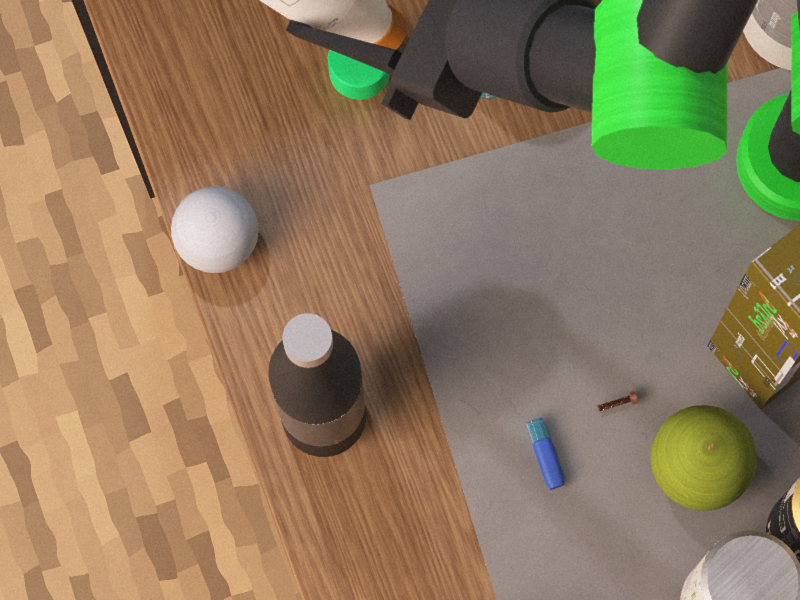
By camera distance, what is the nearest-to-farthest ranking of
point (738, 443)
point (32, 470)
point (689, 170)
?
point (738, 443) < point (689, 170) < point (32, 470)

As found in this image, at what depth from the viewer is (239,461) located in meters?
2.210

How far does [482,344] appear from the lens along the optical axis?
1.575 meters

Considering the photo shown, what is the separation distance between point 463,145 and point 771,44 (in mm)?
234

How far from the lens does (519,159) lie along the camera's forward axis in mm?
1610

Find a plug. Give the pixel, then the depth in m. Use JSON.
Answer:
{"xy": [546, 454], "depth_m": 1.543}

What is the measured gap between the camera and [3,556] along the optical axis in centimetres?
218.9

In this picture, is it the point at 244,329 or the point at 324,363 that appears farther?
the point at 244,329

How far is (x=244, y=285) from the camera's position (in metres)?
1.591

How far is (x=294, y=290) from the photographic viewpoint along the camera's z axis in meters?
1.590

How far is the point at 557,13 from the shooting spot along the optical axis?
1.147 meters

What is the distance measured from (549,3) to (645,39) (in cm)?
8.2

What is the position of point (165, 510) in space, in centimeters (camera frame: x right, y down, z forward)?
(-23.3, 20.9, 219.9)

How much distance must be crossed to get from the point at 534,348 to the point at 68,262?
0.819 metres

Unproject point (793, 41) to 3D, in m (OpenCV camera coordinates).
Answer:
(0.254, -0.167, 1.427)

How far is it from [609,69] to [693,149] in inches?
2.30

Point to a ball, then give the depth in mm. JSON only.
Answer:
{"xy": [214, 229], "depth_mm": 1539}

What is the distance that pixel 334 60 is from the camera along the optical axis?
1.605 meters

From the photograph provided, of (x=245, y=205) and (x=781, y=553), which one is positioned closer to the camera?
(x=781, y=553)
